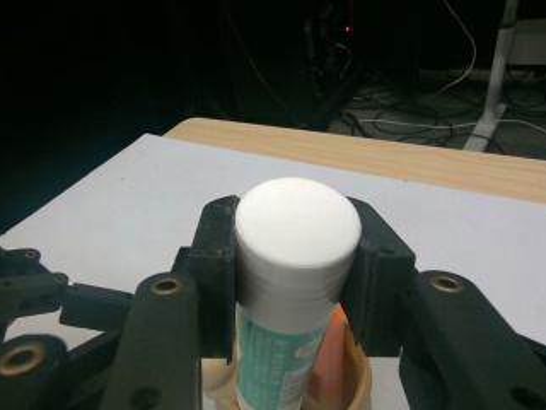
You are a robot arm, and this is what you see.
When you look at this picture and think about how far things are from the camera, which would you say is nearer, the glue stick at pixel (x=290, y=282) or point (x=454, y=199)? the glue stick at pixel (x=290, y=282)
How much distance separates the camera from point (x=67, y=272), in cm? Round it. 36 centimeters
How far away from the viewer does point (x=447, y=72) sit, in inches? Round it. 68 inches
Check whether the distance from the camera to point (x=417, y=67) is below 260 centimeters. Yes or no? yes
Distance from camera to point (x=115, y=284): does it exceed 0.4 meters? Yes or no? no
